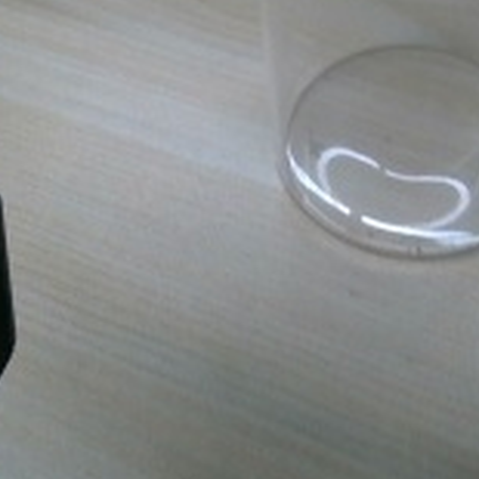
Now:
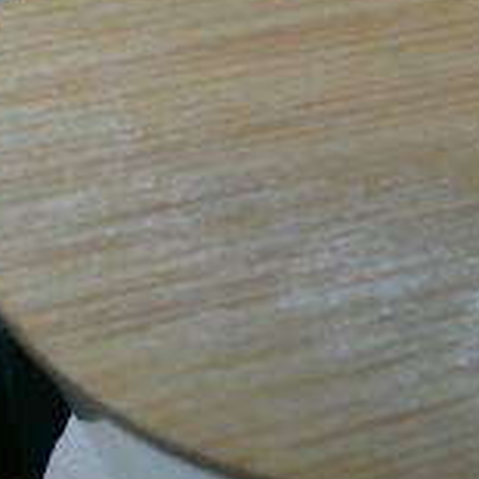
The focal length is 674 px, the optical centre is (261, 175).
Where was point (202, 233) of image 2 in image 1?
out of view
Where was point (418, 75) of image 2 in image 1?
out of view
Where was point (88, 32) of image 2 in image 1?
out of view
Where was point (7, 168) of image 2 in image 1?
out of view
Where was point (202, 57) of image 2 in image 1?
out of view
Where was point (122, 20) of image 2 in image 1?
out of view
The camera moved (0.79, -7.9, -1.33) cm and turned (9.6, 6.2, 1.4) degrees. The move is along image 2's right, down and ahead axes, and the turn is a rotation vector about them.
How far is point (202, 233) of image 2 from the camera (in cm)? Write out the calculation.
Match in image 1: out of view, so can't triangulate
Estimated depth ≈ 5.4 cm
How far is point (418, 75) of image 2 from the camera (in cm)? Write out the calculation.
Match in image 1: out of view, so can't triangulate
Estimated depth ≈ 6.5 cm
